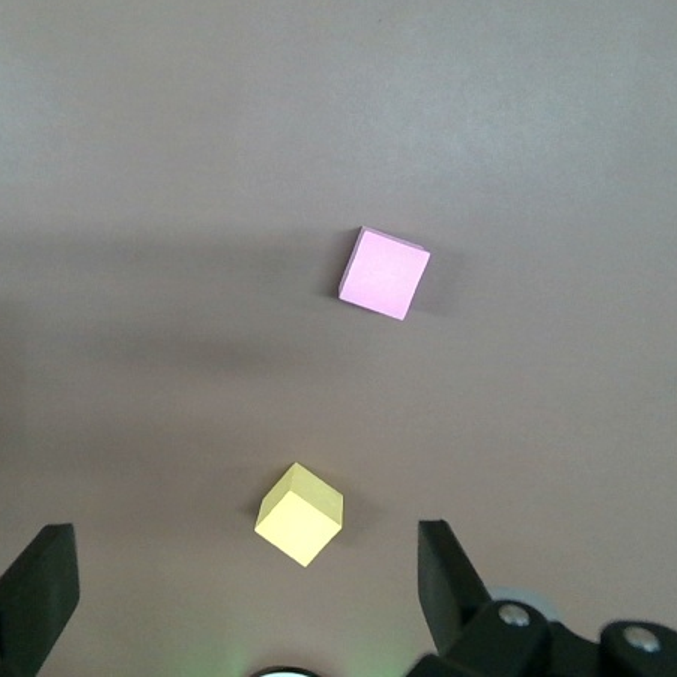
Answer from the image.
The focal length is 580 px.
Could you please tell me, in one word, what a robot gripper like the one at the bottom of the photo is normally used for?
Grasping
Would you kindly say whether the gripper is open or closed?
It is open
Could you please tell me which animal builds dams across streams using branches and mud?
The beaver
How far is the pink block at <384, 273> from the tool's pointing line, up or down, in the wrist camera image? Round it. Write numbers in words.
six centimetres up
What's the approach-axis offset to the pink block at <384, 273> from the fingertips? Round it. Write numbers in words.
thirty-four centimetres
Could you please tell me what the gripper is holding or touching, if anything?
Nothing at all
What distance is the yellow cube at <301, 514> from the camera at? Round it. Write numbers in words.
fifty-six centimetres
